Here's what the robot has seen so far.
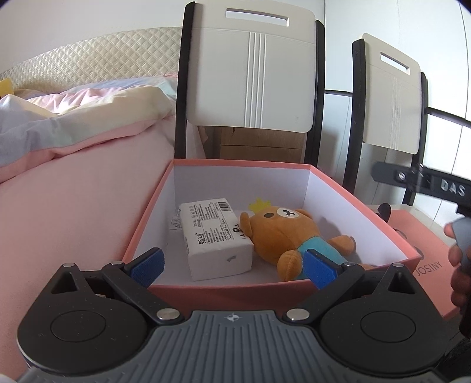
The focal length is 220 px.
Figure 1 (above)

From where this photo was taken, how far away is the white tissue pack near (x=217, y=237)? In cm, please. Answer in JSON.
{"answer_cm": 28.2}
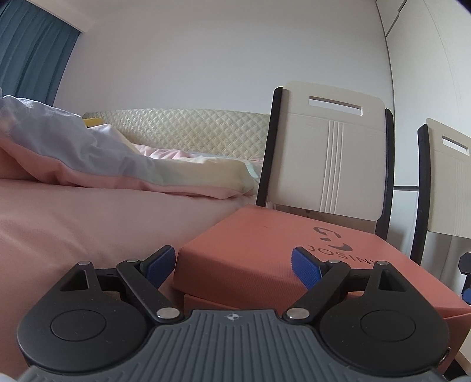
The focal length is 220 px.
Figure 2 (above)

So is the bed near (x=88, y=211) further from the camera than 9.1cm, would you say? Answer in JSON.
{"answer": true}
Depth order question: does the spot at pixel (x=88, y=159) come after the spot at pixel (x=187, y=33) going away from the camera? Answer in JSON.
{"answer": false}
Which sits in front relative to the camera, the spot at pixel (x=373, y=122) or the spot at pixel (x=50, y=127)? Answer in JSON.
{"answer": "spot at pixel (x=50, y=127)"}
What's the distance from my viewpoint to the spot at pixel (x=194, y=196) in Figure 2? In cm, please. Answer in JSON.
{"answer_cm": 38.4}
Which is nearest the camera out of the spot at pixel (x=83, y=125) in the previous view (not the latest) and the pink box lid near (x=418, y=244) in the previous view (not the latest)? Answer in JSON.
{"answer": "spot at pixel (x=83, y=125) in the previous view (not the latest)"}
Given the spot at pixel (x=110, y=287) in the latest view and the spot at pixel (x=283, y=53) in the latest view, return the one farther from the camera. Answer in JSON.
{"answer": "spot at pixel (x=283, y=53) in the latest view"}
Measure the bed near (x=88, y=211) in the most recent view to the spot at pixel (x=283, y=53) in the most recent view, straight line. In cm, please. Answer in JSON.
{"answer_cm": 159.3}
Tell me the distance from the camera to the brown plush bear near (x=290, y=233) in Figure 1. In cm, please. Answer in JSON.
{"answer_cm": 27.7}
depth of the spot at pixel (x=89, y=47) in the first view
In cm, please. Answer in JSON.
{"answer_cm": 83.8}
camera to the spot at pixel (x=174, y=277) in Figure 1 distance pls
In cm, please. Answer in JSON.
{"answer_cm": 28.3}
